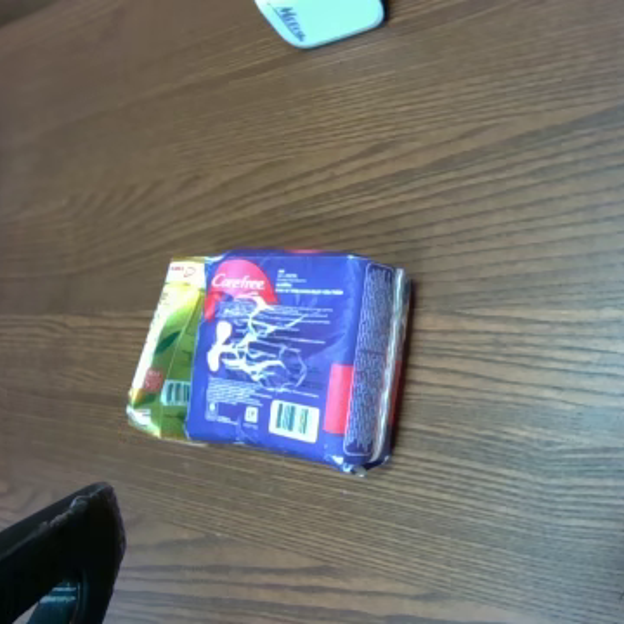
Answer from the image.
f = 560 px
> Which direction, right or left, gets the purple packet seen at column 304, row 309 over to the pale green packet seen at column 155, row 408?
Left.
> Compared to the pale green packet seen at column 155, row 408, is the purple packet seen at column 304, row 309 down or up on screen?
Up.
